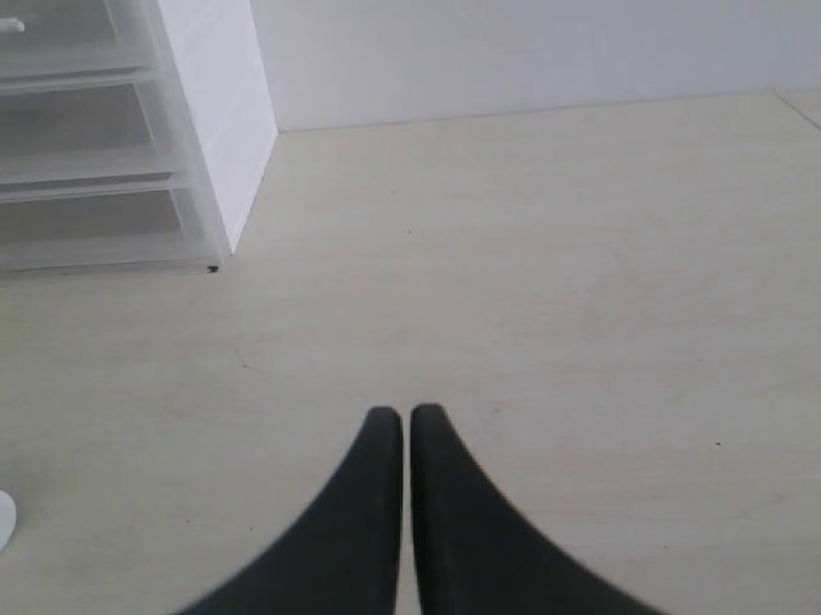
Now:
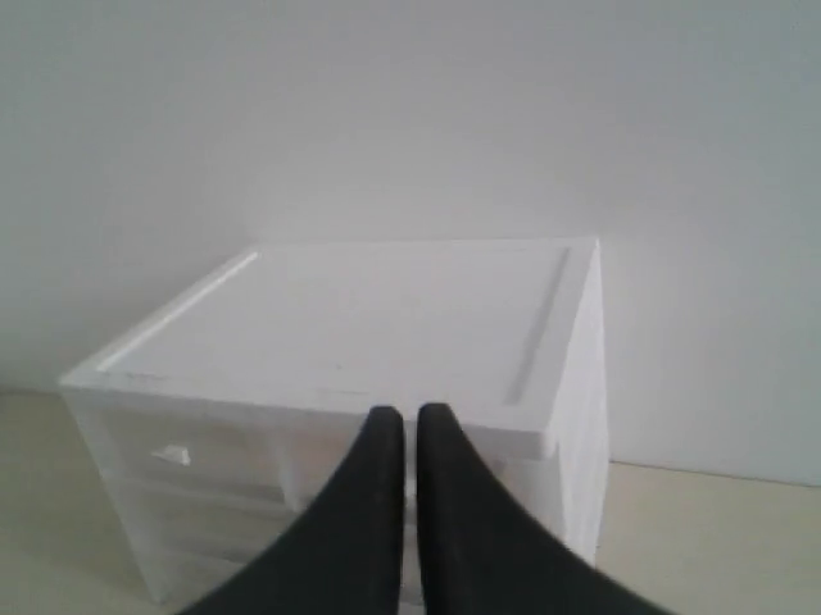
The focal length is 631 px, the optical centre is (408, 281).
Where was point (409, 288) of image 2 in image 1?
out of view
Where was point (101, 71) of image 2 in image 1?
out of view
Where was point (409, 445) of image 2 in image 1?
on the gripper
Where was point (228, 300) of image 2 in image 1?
out of view
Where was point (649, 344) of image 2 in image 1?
out of view
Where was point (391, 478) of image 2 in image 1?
on the gripper
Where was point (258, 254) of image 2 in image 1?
out of view
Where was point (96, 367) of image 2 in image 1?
out of view
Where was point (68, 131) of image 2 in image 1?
out of view
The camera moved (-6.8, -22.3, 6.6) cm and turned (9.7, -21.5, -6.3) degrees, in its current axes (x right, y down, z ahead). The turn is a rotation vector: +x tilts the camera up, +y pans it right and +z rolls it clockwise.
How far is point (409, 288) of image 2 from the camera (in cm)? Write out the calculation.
Same point in image 1: out of view, so can't triangulate
Depth by eye ≈ 50.5 cm
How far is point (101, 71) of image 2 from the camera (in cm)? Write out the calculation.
Same point in image 1: out of view, so can't triangulate
Depth by eye ≈ 62.5 cm
